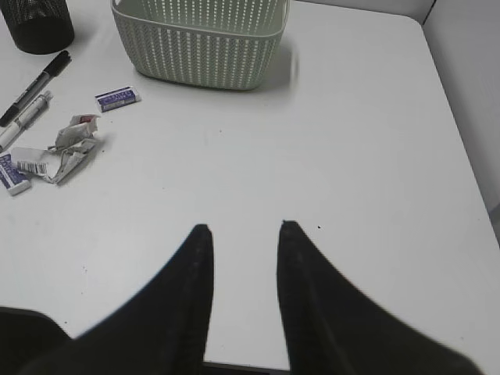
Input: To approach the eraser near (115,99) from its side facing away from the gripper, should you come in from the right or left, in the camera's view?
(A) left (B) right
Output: A
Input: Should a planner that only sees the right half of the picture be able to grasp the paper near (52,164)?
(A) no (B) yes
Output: A
